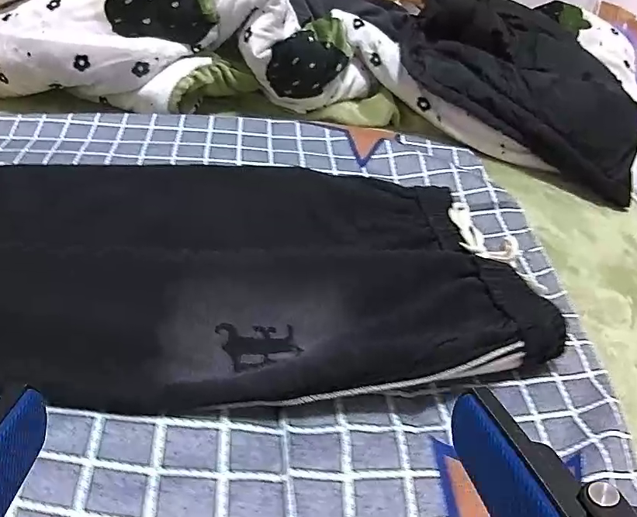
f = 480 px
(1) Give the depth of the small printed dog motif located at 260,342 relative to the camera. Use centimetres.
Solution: 35.2
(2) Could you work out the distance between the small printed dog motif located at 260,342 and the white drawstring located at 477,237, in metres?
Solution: 0.282
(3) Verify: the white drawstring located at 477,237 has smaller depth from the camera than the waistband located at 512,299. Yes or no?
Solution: no
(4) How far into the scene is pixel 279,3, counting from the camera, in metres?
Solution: 0.640
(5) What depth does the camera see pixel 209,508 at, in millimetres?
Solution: 254
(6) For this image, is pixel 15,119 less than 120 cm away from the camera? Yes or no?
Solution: yes
